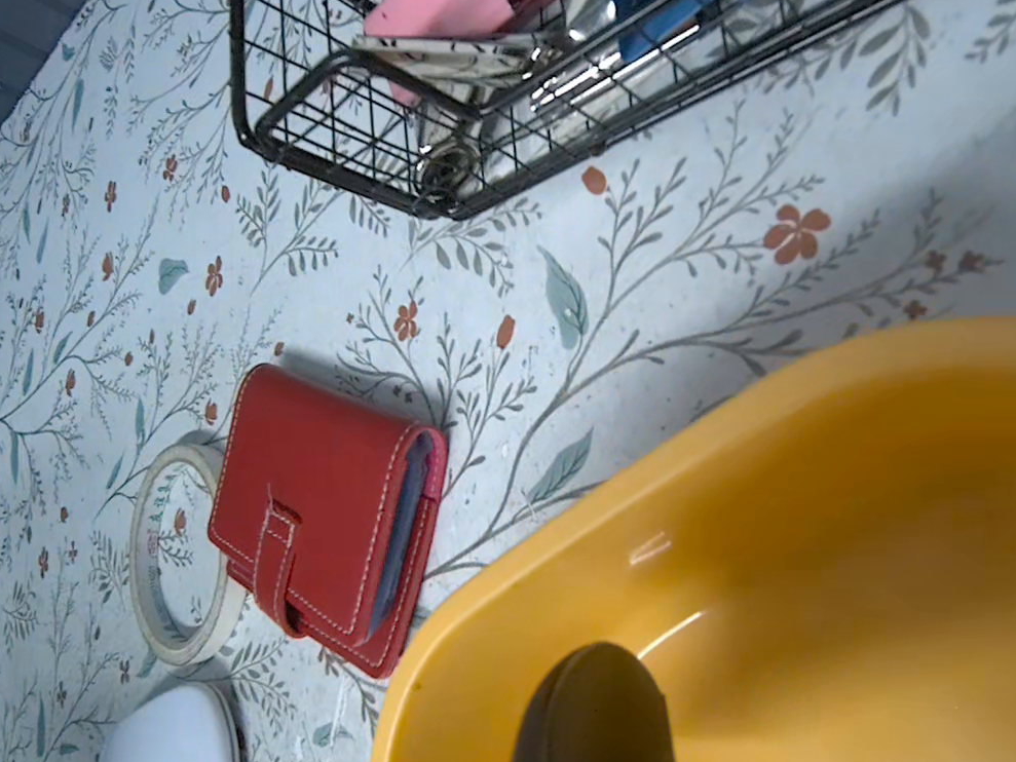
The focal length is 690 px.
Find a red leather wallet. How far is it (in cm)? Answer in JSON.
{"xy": [332, 479], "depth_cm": 22.7}
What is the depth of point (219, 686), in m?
0.30
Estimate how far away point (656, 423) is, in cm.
18.2
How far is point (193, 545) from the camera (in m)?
0.32
